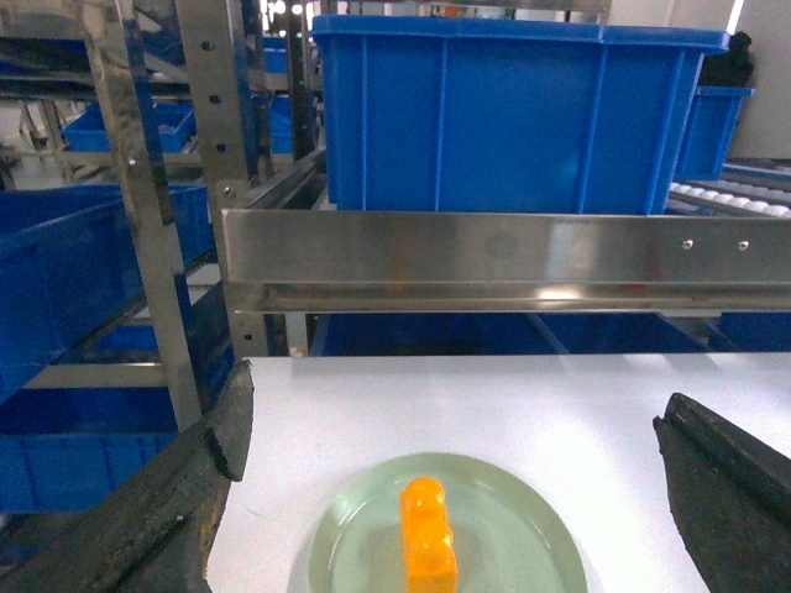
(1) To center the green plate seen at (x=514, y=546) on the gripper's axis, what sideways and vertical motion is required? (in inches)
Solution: 2.8 in to the right, 10.4 in down
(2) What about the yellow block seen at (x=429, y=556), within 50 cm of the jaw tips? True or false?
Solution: True
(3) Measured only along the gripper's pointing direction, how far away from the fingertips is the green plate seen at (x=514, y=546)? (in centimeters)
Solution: Around 14.6 cm
